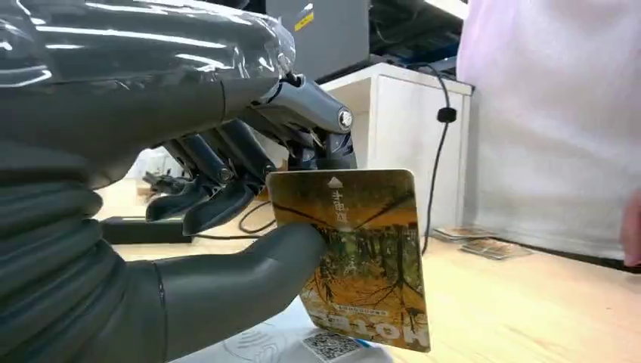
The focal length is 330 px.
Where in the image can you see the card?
(355, 253)

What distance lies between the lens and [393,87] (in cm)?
47.3

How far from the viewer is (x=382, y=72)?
462 millimetres
